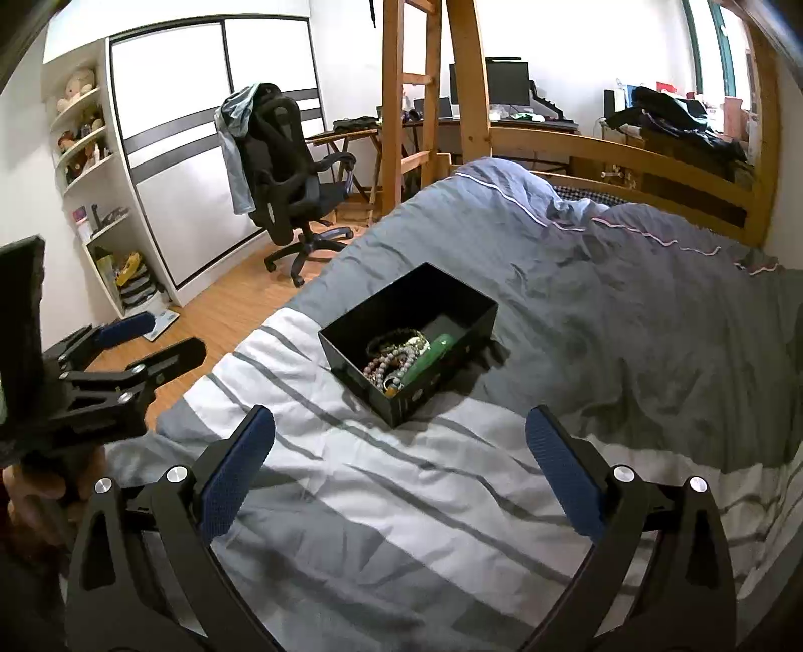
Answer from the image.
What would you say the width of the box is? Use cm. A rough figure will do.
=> 13
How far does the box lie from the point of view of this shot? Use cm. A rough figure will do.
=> 43
